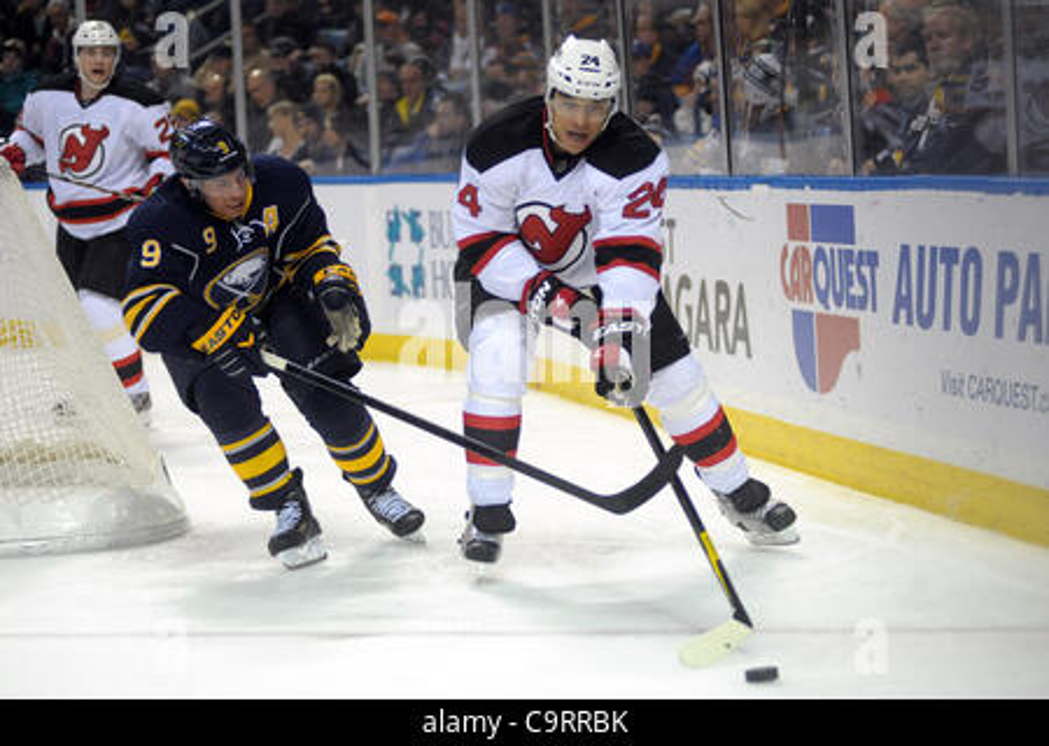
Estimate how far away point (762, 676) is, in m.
5.652
